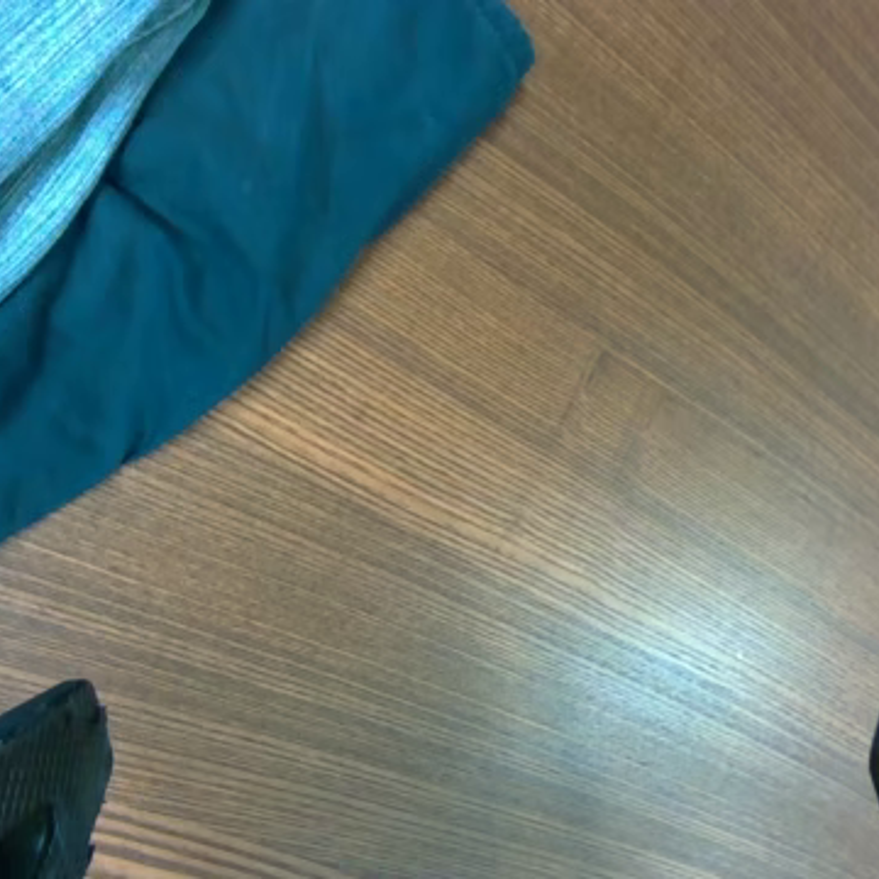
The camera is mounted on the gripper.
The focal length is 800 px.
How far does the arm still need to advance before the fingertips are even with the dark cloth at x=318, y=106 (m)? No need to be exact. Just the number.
0.20

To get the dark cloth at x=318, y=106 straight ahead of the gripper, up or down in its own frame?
up

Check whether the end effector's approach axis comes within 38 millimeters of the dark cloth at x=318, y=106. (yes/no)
No

